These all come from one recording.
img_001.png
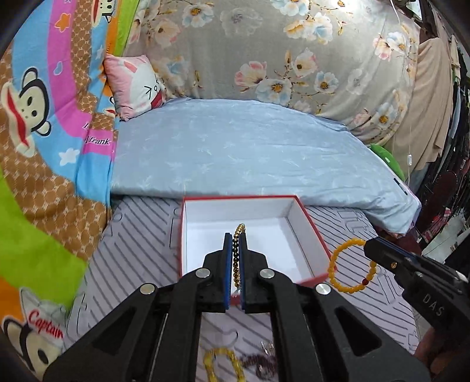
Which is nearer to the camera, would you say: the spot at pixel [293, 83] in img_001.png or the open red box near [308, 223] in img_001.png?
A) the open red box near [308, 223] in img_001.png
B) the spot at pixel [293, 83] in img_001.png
A
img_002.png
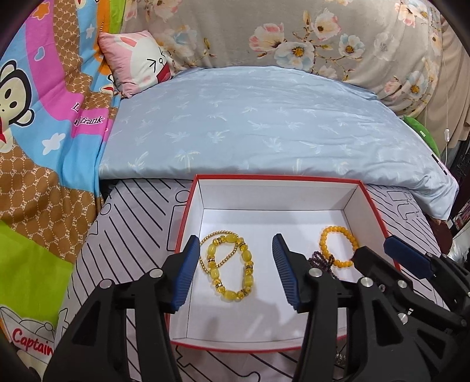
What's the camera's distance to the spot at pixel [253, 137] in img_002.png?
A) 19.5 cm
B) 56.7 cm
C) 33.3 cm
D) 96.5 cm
C
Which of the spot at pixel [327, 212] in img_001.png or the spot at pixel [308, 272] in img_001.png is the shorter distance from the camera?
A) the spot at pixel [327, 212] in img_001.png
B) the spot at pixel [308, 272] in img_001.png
B
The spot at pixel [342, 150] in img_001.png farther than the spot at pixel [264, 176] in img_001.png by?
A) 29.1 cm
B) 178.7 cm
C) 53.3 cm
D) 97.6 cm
A
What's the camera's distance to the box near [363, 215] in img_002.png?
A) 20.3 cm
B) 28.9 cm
A
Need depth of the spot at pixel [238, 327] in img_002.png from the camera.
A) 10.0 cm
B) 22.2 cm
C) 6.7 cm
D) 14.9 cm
D
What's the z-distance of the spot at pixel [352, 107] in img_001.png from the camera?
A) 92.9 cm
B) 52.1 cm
A
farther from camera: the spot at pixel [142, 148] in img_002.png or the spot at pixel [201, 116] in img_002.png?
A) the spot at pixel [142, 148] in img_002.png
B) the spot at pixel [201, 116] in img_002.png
B
